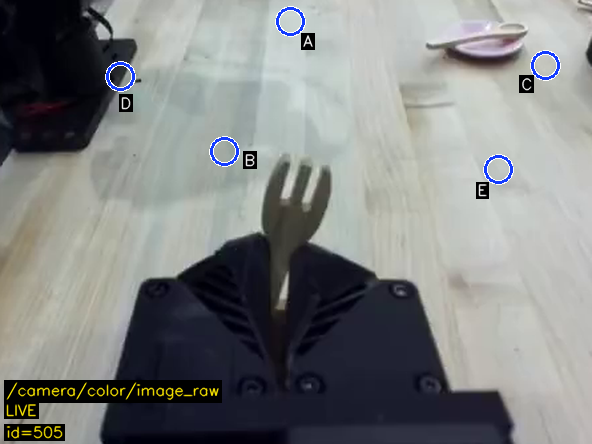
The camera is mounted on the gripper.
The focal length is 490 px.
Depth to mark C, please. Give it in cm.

49.4

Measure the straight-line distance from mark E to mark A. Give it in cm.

33.1

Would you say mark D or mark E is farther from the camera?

mark D

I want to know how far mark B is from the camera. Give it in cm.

41.8

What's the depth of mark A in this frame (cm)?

59.2

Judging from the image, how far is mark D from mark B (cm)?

18.1

